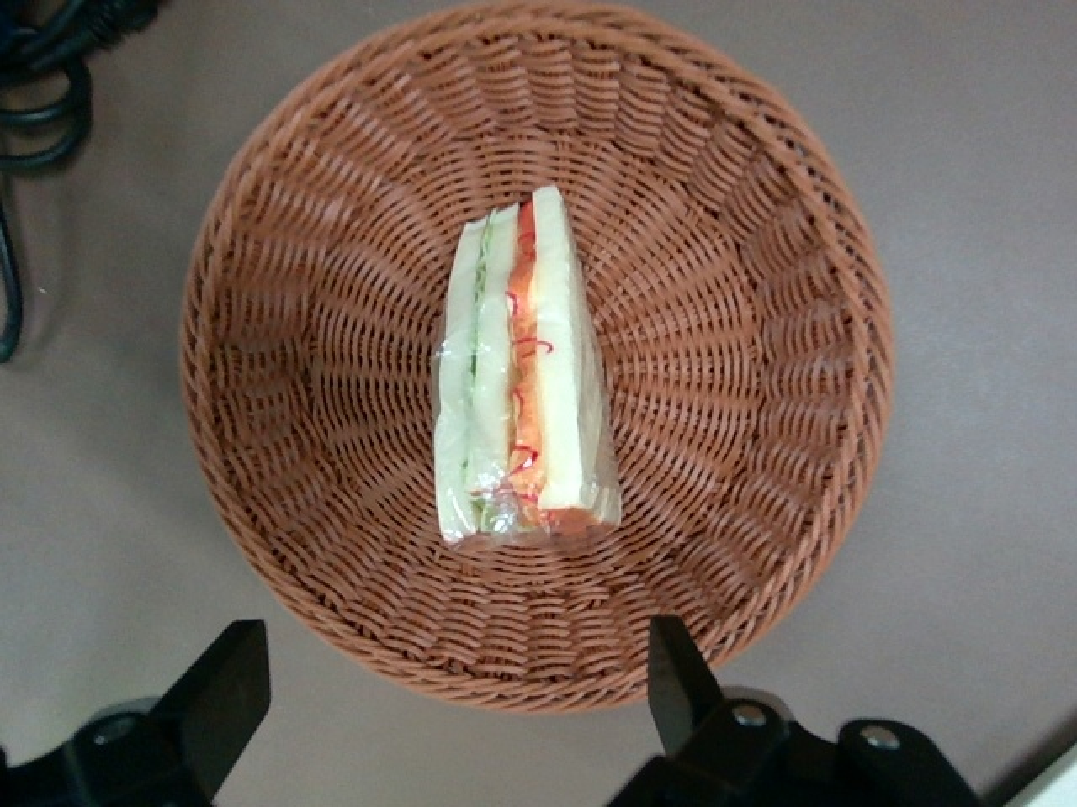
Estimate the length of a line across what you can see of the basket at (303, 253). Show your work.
Real span: about 28.7 cm
Opposite edges: (209, 485), (864, 223)
Span in the image = sqrt((864 - 209)^2 + (485 - 223)^2) = 705 px
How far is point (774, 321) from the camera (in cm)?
28.1
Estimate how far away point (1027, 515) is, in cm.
30.3
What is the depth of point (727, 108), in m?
0.24
